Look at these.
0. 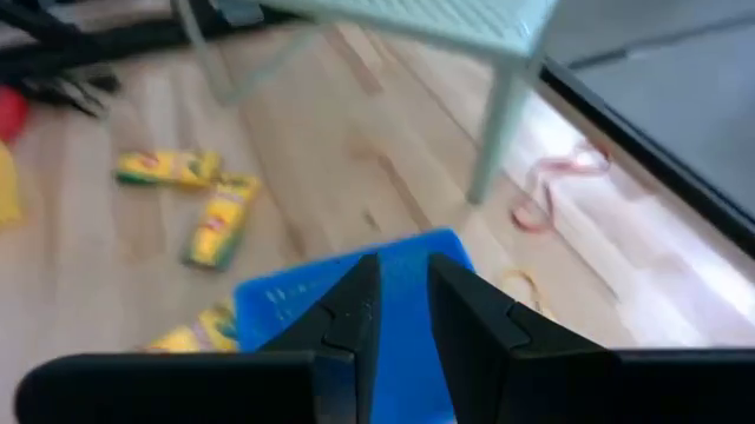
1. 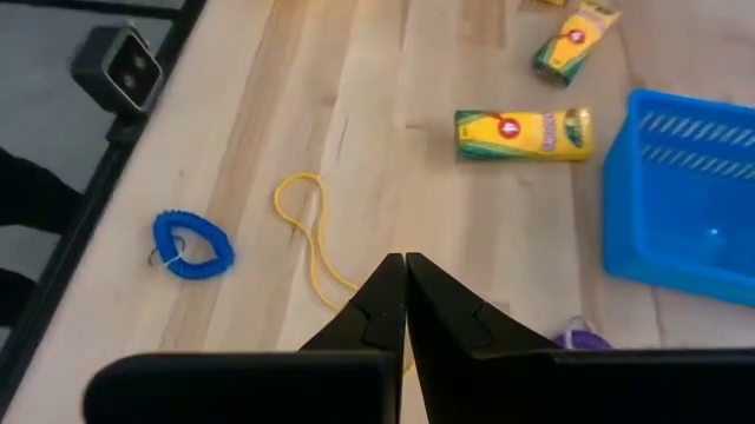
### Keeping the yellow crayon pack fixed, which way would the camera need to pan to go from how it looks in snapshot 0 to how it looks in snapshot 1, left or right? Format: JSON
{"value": "left"}

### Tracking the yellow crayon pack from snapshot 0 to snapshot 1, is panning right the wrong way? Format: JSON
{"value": "no"}

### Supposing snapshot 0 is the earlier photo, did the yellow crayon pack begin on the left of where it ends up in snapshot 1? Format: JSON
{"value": "yes"}

